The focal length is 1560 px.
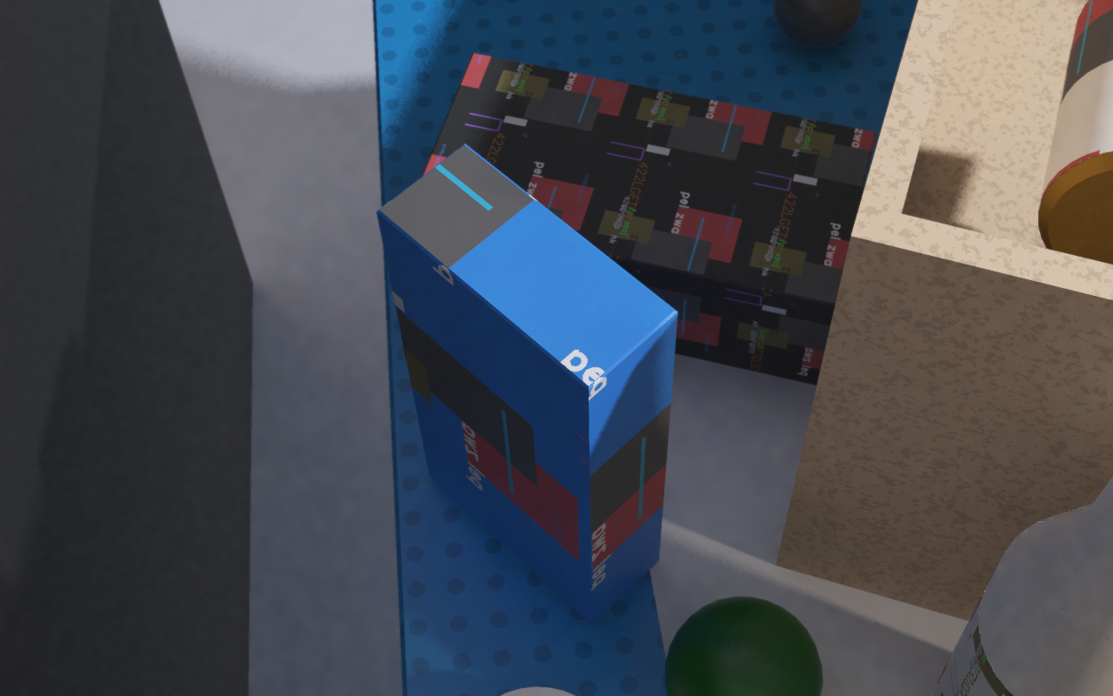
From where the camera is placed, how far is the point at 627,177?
2.114 ft

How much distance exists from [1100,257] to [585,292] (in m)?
0.210

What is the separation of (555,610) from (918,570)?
0.140 metres

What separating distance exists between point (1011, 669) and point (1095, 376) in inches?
3.54

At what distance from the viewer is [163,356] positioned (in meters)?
1.094

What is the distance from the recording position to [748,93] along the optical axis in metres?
0.750

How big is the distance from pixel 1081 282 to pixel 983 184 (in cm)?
30.0

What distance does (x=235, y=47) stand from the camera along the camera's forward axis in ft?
5.502

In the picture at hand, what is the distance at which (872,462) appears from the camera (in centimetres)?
52.8

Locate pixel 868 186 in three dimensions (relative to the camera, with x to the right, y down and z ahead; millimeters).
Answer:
(88, -45, 440)

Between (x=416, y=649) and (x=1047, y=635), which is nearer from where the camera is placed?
(x=1047, y=635)

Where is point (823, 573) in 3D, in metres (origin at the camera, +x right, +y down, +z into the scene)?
(0.104, 0.088, 0.610)

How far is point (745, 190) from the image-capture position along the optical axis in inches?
25.16

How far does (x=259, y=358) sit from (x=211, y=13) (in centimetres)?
45.4

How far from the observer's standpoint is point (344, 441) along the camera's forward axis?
1.417 m

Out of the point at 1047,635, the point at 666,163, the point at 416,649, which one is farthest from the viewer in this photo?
the point at 666,163

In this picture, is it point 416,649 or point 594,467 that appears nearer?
point 594,467

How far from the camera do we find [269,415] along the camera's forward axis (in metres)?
1.433

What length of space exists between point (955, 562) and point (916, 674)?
0.053 metres

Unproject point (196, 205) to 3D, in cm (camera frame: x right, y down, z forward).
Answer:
(-29.1, -11.5, 126.2)

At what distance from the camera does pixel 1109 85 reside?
21.86 inches

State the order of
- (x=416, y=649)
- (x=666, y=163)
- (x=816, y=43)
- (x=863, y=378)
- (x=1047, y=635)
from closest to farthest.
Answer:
(x=1047, y=635), (x=863, y=378), (x=416, y=649), (x=666, y=163), (x=816, y=43)
